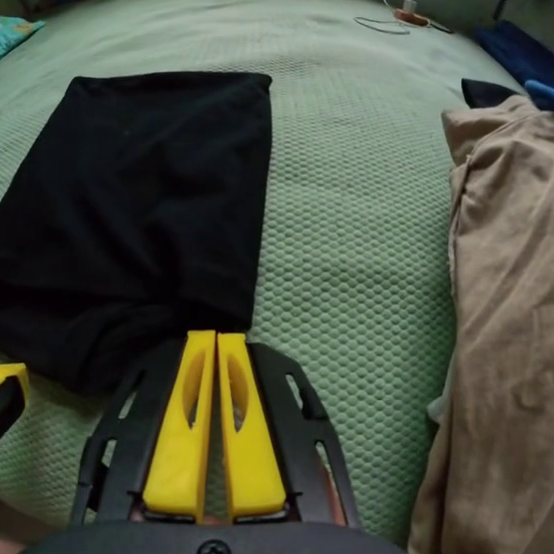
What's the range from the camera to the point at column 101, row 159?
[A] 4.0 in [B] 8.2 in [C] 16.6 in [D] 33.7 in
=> B
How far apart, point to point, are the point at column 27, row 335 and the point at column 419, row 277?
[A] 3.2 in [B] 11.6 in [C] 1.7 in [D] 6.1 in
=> B
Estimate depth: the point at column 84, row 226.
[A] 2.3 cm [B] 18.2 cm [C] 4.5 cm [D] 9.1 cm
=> B
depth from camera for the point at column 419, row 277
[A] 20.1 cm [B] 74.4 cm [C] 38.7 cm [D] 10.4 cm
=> A
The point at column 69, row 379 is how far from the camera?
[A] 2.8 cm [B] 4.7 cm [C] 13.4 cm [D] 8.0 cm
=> C
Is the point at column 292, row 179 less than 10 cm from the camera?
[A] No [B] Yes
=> A
